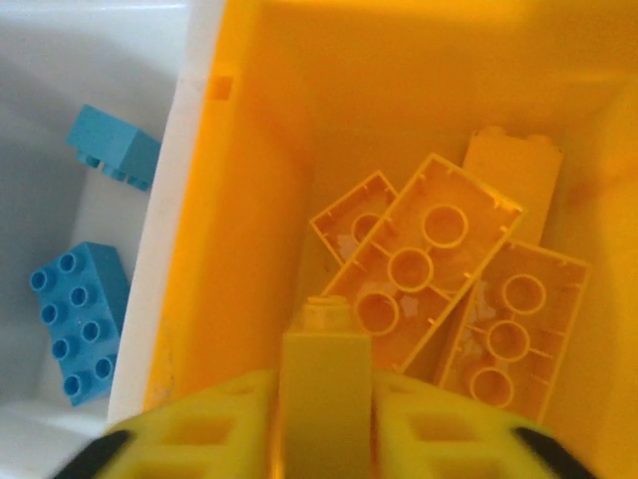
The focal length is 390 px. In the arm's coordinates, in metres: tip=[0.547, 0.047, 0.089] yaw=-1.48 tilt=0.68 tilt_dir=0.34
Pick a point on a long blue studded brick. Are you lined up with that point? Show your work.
Long blue studded brick: pixel (103, 139)
Spot straight below the gripper: (320, 388)
Gap right in the picture ~ -0.100 m
Gap up in the picture ~ 0.091 m
Picture right, in the arm's axes = (cos(yaw), sin(yaw)) = (cos(-1.48), sin(-1.48)) = (0.091, -0.996)
Picture up, in the arm's axes = (-sin(yaw), cos(yaw)) = (0.996, 0.091)
Move = gap right * picture right + gap up * picture up = -0.100 * (0.091, -0.996) + 0.091 * (0.996, 0.091) = (0.082, 0.108) m
Goal = tip + move = (0.547, 0.047) + (0.082, 0.108) = (0.629, 0.155) m
Distance to move = sqrt(0.082**2 + 0.108**2) = 0.136 m
Lined up (within 0.02 m)? 0.136 >= 0.02, so no
